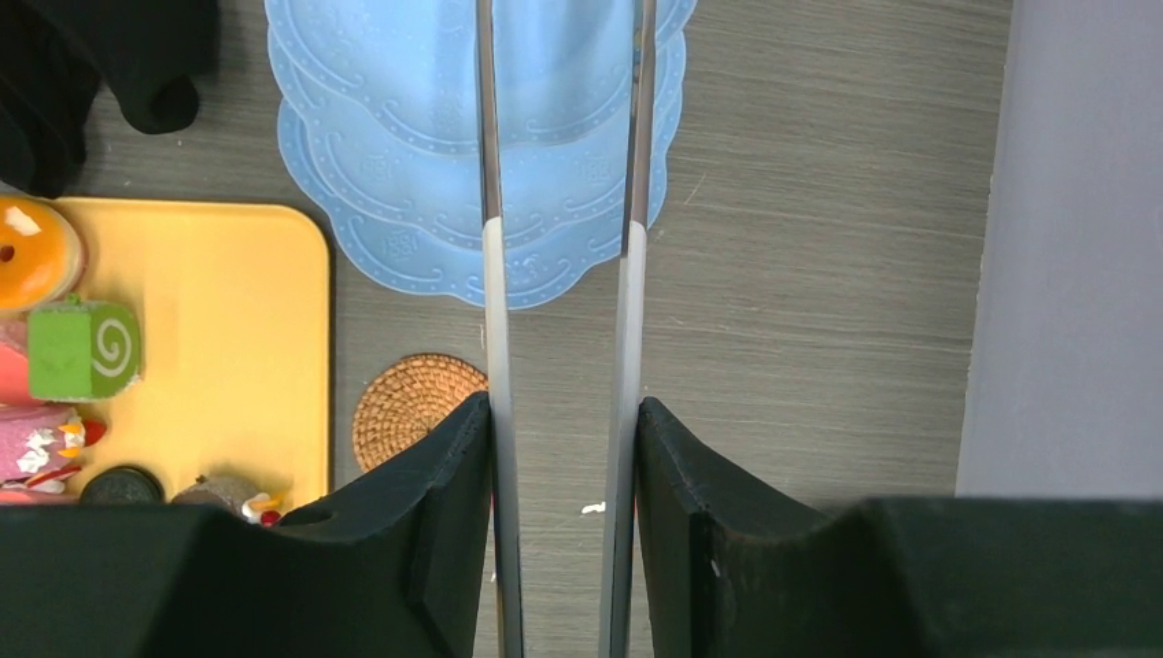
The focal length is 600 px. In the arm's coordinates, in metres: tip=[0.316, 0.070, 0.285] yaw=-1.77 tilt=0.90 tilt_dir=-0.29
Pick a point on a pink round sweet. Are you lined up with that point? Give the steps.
Pink round sweet: pixel (34, 444)
Going straight down, the gripper lands at: (525, 369)
Error right in the picture ~ -0.283 m
Error up in the picture ~ -0.040 m
Picture right, in the arm's axes = (cos(yaw), sin(yaw)) = (cos(-1.77), sin(-1.77)) = (-0.198, -0.980)
Picture up, in the arm's axes = (-sin(yaw), cos(yaw)) = (0.980, -0.198)
Move = error right * picture right + error up * picture up = -0.283 * (-0.198, -0.980) + (-0.040) * (0.980, -0.198) = (0.017, 0.285) m
Goal = tip + move = (0.316, 0.070) + (0.017, 0.285) = (0.333, 0.355) m
Length of the move = sqrt(0.017**2 + 0.285**2) = 0.286 m
Lined up (within 0.02 m)? 0.286 >= 0.02, so no
